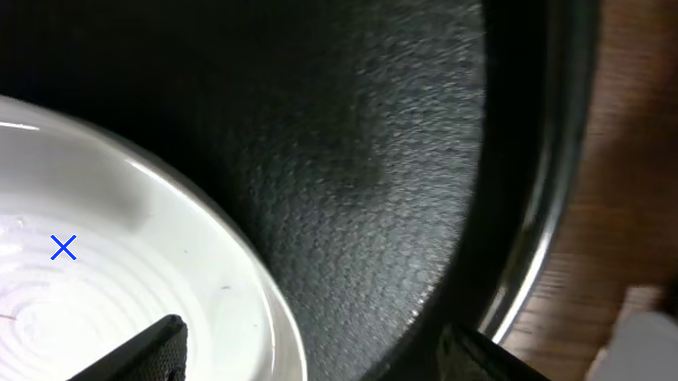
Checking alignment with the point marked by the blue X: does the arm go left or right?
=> Left
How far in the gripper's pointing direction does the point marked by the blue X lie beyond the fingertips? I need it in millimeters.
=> 30mm
